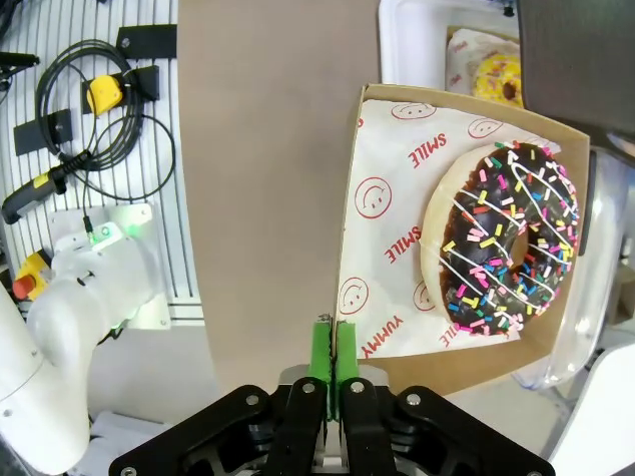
Query: In this picture, how far from the camera is the sprinkled donut at (507, 243)? Answer in centimetres.
Result: About 13.1 centimetres
Query: In this picture, how far from the camera is the surface at (350, 433)? Answer in centimetres.
Result: About 7.9 centimetres
Query: In this picture, how far from the camera is the surface at (215, 108)? Answer in centimetres.
Result: About 39.9 centimetres
Query: In this picture, how far from the camera is the surface at (63, 380)? Answer in centimetres.
Result: About 32.3 centimetres
Query: In this picture, how far from the camera is the surface at (426, 185)? Answer in centimetres.
Result: About 15.0 centimetres
Query: In this picture, how far from the camera is the surface at (449, 106)? Answer in centimetres.
Result: About 14.3 centimetres
